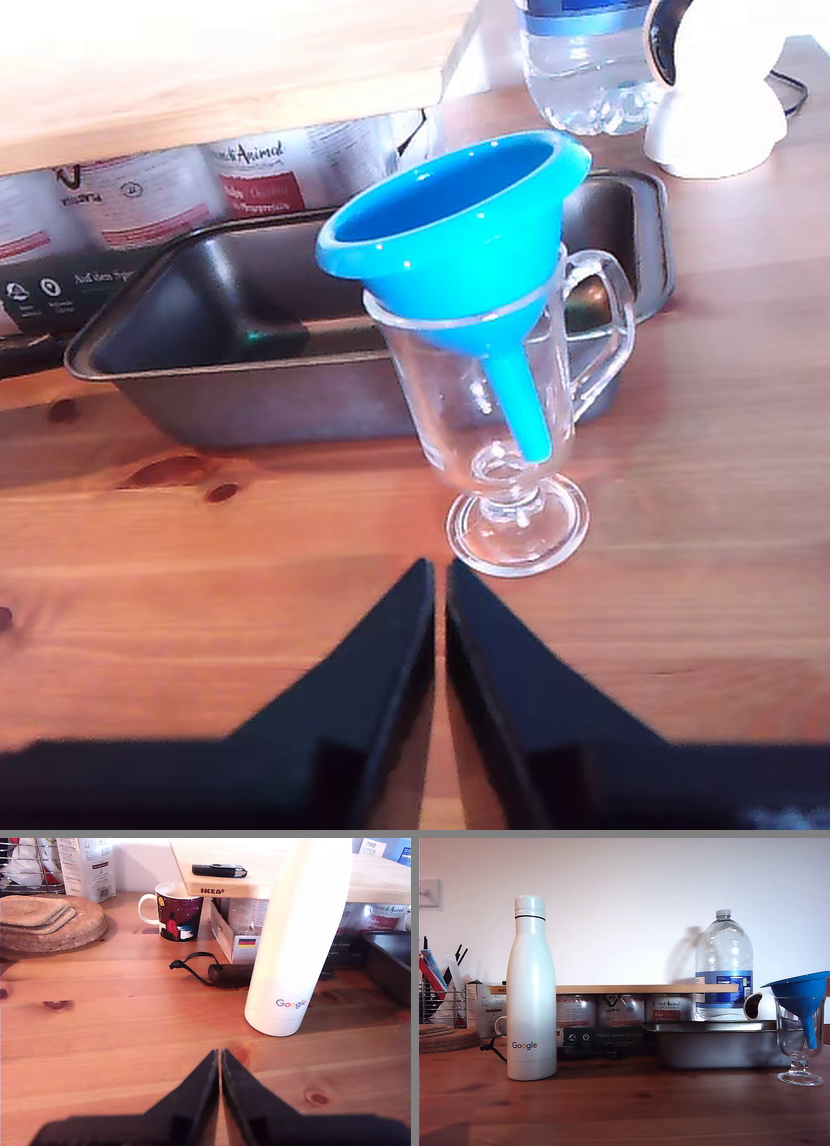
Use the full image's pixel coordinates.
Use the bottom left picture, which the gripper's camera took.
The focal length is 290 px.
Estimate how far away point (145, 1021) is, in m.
0.345
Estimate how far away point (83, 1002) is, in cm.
36.0
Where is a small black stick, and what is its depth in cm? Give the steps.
Pixel: (219, 870)
Edge pixels: (192, 869), (246, 872)
Span in pixels = √((246 - 192)² + (872 - 869)²) = 54 px
Actual span ≈ 7.0 cm
Distance from the camera = focal length × actual span / span in pixels = 290 × 7.0 / 54 = 37.6 cm
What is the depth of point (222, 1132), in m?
0.245
